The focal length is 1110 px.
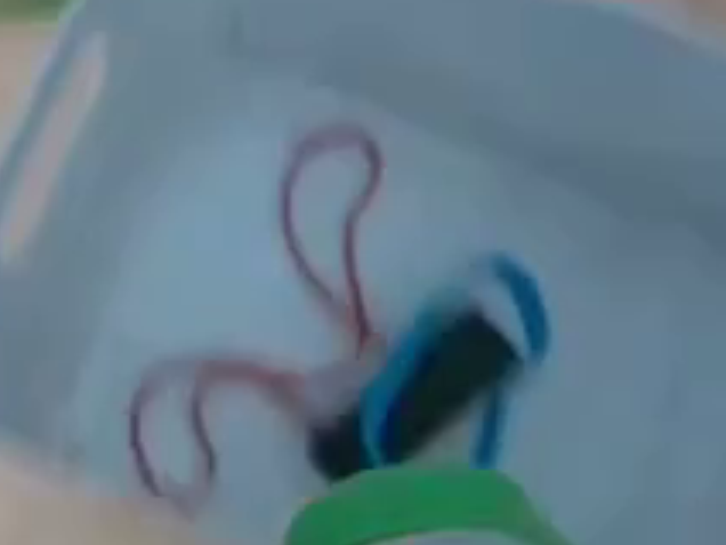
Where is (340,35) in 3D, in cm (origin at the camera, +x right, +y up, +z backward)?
(-0.7, 6.0, -29.8)

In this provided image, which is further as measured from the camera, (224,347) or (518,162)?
(518,162)

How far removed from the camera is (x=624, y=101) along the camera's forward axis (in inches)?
11.00

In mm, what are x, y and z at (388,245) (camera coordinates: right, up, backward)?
(6, 7, -313)

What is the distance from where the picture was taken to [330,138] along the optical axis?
32.0cm

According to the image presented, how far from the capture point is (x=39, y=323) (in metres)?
0.28

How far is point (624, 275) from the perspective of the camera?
317 millimetres

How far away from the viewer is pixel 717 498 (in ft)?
0.98

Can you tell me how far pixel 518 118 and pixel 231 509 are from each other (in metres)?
0.12

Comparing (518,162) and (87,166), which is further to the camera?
(518,162)

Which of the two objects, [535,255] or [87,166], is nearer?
[87,166]

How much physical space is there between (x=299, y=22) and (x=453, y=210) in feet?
0.21

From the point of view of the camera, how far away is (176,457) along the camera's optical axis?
11.45 inches

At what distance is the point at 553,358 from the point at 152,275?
110 millimetres

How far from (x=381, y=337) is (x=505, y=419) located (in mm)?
39

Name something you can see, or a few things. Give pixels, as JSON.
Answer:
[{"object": "green band", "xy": [457, 512]}]

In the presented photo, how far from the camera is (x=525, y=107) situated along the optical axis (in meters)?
0.30

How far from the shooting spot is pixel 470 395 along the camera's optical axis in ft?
0.96
